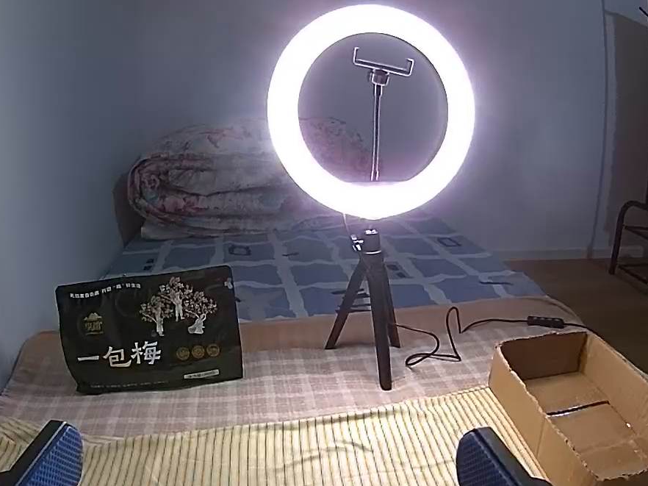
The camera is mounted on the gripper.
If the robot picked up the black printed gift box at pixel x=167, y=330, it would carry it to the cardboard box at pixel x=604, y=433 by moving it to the right in the frame.
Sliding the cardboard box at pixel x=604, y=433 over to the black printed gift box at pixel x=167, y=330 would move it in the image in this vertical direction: up.
